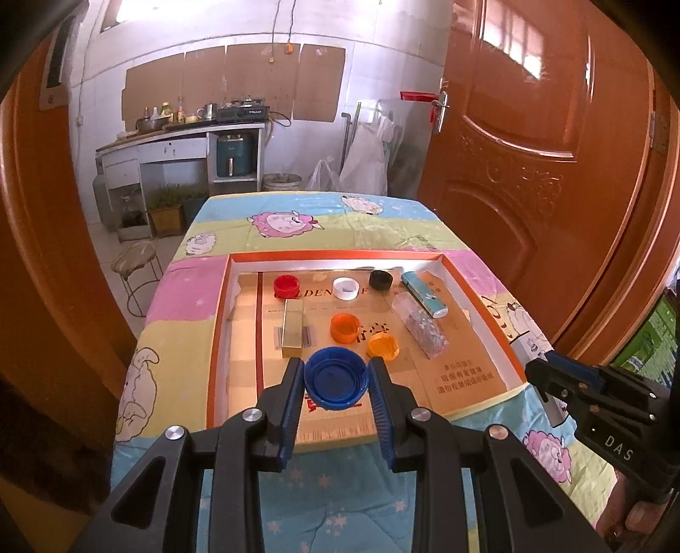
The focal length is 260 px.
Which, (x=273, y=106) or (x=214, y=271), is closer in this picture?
(x=214, y=271)

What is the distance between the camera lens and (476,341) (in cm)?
28.0

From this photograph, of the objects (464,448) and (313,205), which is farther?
(313,205)

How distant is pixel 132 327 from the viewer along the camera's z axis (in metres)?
0.971

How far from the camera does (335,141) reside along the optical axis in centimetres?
176.8

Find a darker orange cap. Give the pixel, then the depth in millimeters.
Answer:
[344,328], 262 millimeters

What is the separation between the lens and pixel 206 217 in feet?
1.464

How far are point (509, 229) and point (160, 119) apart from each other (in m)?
1.923

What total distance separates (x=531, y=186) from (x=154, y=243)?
2.043m

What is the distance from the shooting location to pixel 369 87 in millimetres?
1544

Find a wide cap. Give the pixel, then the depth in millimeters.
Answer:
(336, 377), 119 millimeters

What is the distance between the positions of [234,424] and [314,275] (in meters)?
0.272

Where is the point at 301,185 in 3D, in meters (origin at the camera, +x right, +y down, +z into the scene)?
(-0.251, -0.773, 1.681)

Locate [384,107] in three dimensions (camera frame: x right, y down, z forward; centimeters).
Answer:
(37.0, -151.0, 165.0)

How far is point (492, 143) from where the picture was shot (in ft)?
1.961

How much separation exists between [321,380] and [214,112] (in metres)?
2.079

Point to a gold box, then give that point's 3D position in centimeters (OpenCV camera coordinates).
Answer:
(293, 334), at (-4.0, 3.4, 23.2)

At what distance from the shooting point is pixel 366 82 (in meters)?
1.510

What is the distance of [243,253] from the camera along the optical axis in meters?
0.301

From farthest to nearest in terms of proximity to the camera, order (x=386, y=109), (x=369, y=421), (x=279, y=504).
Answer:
(x=386, y=109)
(x=369, y=421)
(x=279, y=504)

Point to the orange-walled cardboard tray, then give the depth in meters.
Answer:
(221, 325), 0.229 meters
